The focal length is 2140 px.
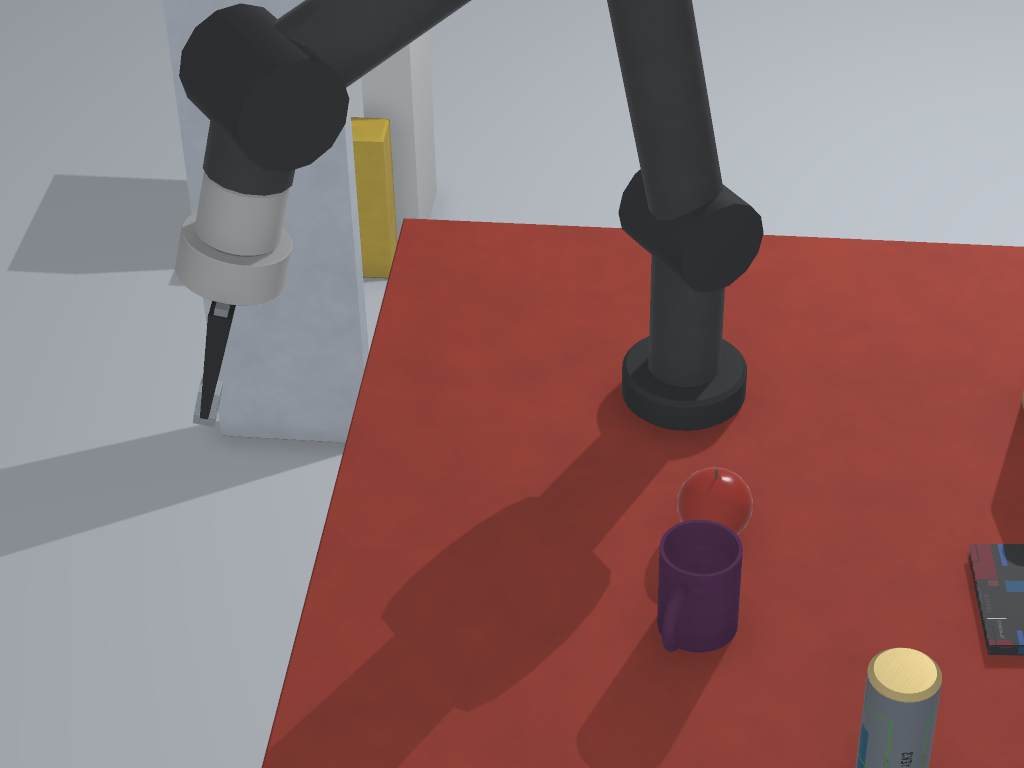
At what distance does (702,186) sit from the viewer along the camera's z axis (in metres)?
1.81

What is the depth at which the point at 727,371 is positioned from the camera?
1969 millimetres

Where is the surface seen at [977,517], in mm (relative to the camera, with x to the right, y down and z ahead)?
(404, 116, 1860)

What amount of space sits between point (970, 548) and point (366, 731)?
0.54 meters

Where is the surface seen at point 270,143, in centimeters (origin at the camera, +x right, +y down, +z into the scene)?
(-17.0, -16.9, 150.6)

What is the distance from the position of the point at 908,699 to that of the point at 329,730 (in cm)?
45.7

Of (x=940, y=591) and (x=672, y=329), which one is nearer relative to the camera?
(x=940, y=591)

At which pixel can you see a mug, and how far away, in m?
(699, 586), 1.694 m

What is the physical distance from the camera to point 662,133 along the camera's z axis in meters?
1.77

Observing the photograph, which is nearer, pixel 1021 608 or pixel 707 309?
pixel 1021 608

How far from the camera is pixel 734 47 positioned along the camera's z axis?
3724 mm

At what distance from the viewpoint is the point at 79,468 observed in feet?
9.46

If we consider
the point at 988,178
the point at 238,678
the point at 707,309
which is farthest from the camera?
the point at 988,178

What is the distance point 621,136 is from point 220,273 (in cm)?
199.9

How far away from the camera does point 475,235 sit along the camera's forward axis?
86.90 inches

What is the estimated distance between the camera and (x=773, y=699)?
1.70 metres

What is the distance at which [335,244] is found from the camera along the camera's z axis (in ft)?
8.87

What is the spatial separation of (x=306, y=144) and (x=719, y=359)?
1.863ft
